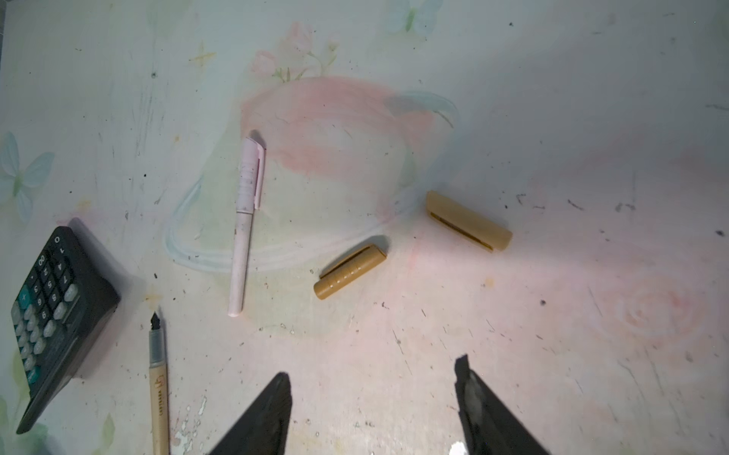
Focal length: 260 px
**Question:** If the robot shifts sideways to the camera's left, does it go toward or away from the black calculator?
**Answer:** toward

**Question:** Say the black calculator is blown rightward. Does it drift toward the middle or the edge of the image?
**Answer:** the middle

